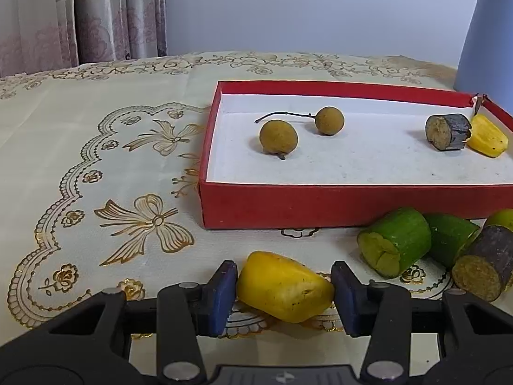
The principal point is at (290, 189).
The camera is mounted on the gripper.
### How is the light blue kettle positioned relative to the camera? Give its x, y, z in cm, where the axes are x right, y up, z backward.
(33.2, 19.9, -41.1)

